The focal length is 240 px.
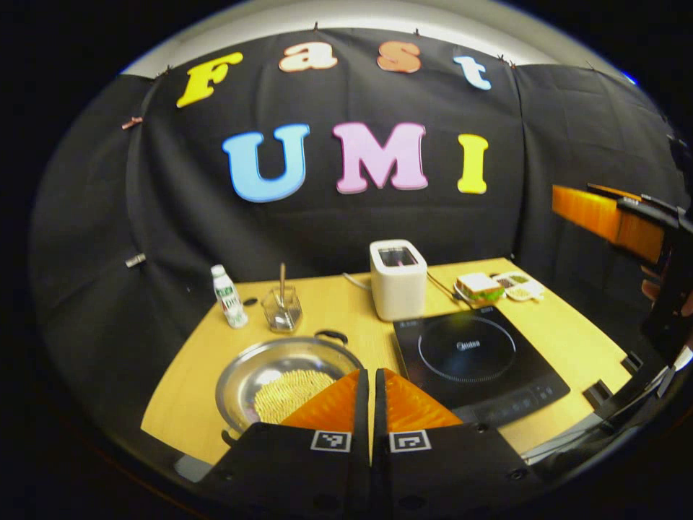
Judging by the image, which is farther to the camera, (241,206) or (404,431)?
(241,206)

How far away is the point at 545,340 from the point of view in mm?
359

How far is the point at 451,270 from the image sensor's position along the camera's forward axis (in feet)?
2.645

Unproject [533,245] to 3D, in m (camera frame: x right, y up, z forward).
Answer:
(0.894, 0.084, 0.843)

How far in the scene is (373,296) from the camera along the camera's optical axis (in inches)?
26.88

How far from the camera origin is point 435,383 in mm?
295

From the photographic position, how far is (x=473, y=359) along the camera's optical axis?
32.3 centimetres

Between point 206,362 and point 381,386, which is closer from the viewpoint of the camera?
point 381,386

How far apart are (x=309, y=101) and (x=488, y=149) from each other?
0.765 metres

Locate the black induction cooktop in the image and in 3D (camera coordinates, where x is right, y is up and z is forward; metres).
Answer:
(480, 362), at (0.226, -0.200, 0.311)

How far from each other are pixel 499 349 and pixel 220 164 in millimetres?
1057

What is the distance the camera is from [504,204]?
0.840 m

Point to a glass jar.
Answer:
(281, 306)

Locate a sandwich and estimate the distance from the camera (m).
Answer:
[480, 287], 0.559 m

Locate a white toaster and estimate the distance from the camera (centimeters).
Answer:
(399, 277), 51.0 centimeters

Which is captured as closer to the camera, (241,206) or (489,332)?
(489,332)

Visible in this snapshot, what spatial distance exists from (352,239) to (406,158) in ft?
1.357

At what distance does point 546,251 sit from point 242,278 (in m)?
1.423

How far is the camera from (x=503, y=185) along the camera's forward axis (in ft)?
2.654

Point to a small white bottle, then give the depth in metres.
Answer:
(227, 297), 0.562 metres

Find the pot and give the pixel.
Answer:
[244,378]

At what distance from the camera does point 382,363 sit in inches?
17.43

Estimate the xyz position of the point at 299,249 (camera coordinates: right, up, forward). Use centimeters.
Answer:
(-18.7, 4.7, 89.7)
